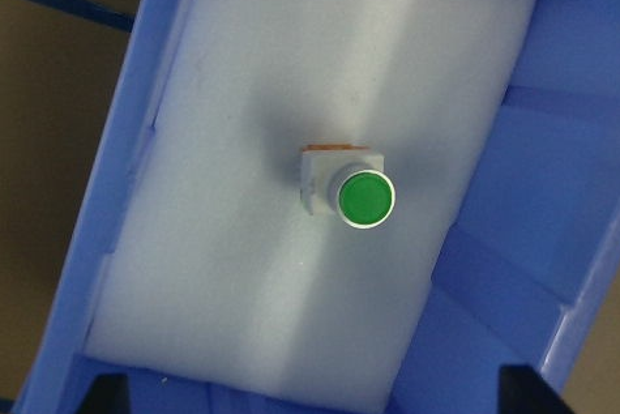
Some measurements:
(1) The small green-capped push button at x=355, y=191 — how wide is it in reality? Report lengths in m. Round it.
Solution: 0.03 metres
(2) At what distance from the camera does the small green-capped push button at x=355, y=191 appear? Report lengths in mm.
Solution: 330 millimetres
